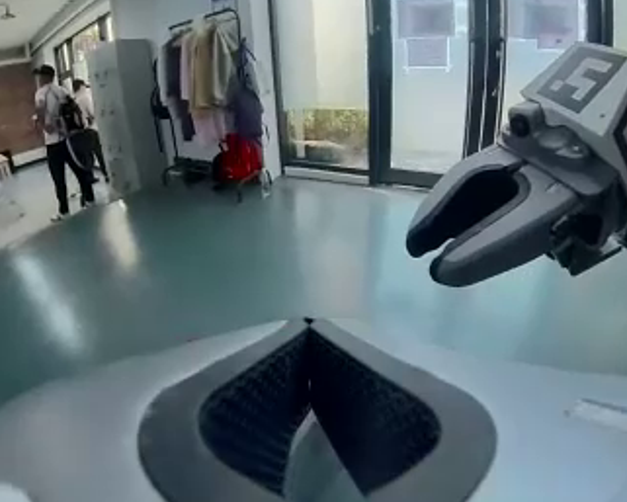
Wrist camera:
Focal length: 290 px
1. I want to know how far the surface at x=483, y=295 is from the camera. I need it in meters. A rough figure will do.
about 1.36 m
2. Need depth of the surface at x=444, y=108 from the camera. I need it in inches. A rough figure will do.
about 73 in
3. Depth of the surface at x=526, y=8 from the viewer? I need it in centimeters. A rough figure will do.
about 122 cm
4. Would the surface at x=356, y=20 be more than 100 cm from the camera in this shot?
yes
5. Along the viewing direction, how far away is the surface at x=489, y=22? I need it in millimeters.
about 1374 mm
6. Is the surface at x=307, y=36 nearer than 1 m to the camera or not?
no
